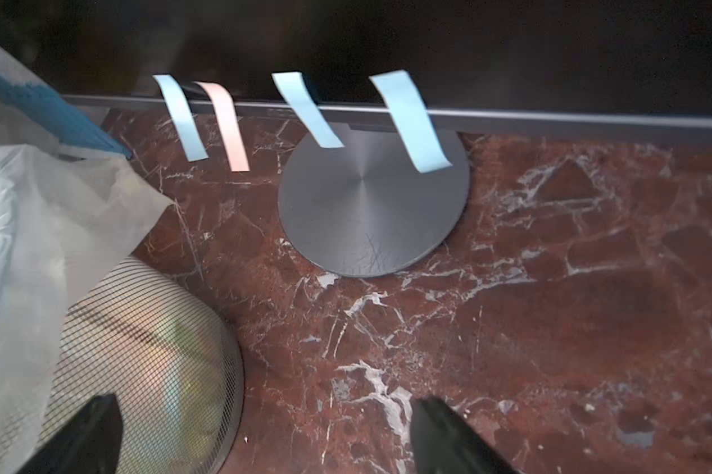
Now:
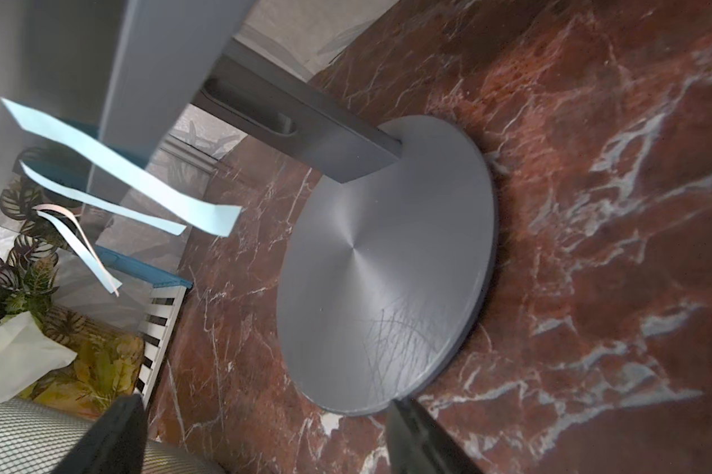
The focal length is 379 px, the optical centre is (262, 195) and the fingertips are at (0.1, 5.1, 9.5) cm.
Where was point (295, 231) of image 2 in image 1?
[298, 150]
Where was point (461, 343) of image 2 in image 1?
[434, 249]
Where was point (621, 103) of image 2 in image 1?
[538, 154]
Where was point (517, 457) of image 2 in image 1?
[454, 300]
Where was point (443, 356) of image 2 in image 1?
[425, 253]
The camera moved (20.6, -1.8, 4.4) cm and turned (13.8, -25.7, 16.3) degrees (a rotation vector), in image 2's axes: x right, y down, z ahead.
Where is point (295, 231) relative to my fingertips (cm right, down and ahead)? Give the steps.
Match in image 1: (298, 150)
Lens distortion: small
Corrected for the turn = (298, 150) rotated by (-13.8, 25.7, -16.3) degrees = (485, 206)
Disparity in x = 485 - 295 = 190 px
Pixels from centre = 485 - 262 = 223 px
Depth = (focal length × move right - pixels from centre × move ahead) / disparity = (379 × 20.6 - 223 × 4.4) / 190 = (7807.4 - 981.2) / 190 = 6826.2 / 190 = 35.9 cm
Right of the camera ≈ 3.2 cm
Down from the camera ≈ 3.2 cm
From the fingertips = (right, down, depth) - fingertips = (3.2, 3.2, 35.9) - (0.1, 5.1, 9.5) = (3.1, -1.9, 26.4) cm
Between the fingers? no
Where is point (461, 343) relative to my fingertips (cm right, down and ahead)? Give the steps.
Match in image 1: (434, 249)
Lens distortion: small
Corrected for the turn = (434, 249) rotated by (-13.8, 25.7, -16.3) degrees = (770, 283)
Disparity in x = 770 - 461 = 309 px
Pixels from centre = 770 - 262 = 508 px
Depth = (focal length × move right - pixels from centre × move ahead) / disparity = (379 × 20.6 - 508 × 4.4) / 309 = (7807.4 - 2235.2) / 309 = 5572.2 / 309 = 18.0 cm
Right of the camera ≈ 9.5 cm
Down from the camera ≈ 6.6 cm
From the fingertips = (right, down, depth) - fingertips = (9.5, 6.6, 18.0) - (0.1, 5.1, 9.5) = (9.4, 1.5, 8.5) cm
Between the fingers? no
